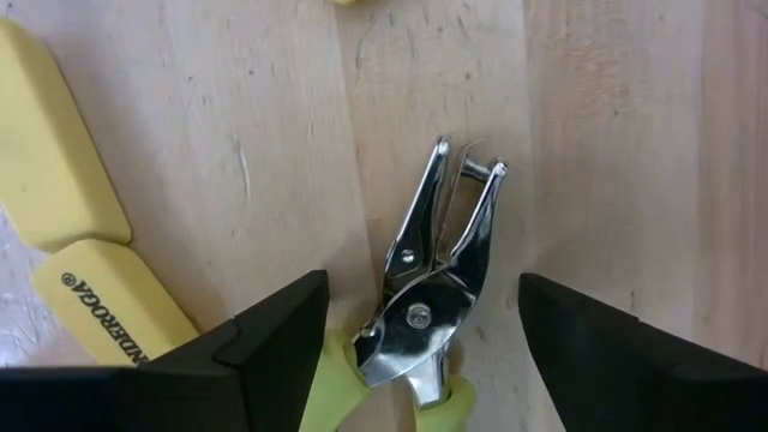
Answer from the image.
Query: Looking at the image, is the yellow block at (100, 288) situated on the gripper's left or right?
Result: left
